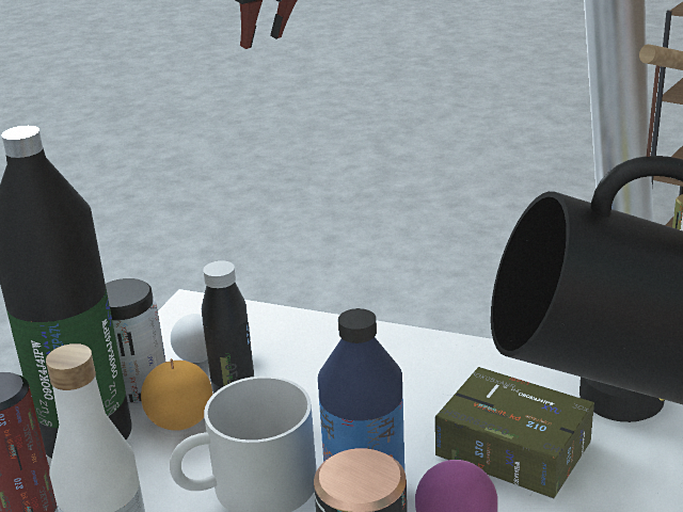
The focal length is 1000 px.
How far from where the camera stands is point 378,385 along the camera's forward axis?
780mm

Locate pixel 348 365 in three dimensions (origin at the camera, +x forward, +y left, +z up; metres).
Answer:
(0.780, -0.005, -0.085)

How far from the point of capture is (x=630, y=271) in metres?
0.470

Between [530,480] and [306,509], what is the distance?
0.193 m

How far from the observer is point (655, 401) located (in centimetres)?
93.0

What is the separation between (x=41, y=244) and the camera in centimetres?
81.5

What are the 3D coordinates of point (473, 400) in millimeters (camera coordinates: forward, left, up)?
(903, -119, -130)

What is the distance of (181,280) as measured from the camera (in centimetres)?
276.6

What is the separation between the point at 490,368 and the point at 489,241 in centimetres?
187.6

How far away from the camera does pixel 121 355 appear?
0.965 meters

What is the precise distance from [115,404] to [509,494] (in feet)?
1.198

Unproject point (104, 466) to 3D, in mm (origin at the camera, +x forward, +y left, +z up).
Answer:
(685, 164, -145)

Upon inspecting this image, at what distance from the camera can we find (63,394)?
0.663 metres

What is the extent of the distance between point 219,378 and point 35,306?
0.215 m

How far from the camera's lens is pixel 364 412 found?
0.782m

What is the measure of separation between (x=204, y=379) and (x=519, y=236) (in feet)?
1.582

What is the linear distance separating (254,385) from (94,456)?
0.228m

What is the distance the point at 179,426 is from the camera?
0.935 metres
